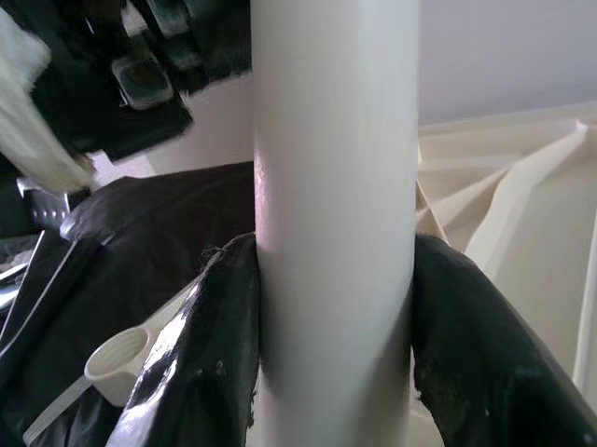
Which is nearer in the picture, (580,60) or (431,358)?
(431,358)

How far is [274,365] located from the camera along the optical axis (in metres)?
0.079

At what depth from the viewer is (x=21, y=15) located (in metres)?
0.081

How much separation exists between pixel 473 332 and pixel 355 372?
2.4cm

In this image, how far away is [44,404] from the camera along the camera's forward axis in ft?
1.085

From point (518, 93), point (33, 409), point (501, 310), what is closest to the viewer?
point (501, 310)

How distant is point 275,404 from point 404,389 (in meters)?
0.027

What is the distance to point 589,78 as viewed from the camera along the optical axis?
1.332 feet

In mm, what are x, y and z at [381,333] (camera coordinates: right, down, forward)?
(16, 22, 72)

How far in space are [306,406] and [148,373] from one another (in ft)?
0.106

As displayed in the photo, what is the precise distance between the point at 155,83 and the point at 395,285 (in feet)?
0.214

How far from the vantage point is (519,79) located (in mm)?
449

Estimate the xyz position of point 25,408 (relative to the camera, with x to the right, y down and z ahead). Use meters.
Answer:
(-0.240, 0.168, 0.334)

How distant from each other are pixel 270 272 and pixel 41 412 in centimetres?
36.2

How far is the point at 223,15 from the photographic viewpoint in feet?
0.246

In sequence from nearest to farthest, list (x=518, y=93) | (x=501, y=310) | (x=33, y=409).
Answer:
(x=501, y=310) < (x=33, y=409) < (x=518, y=93)

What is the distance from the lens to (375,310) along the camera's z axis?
0.071 meters

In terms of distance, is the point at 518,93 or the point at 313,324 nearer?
the point at 313,324

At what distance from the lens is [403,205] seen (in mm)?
72

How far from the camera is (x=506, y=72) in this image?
45.5cm

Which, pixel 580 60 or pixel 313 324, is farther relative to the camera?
pixel 580 60

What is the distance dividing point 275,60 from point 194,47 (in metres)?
0.020

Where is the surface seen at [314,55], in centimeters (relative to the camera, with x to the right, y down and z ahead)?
(0.3, -2.8, 6.5)
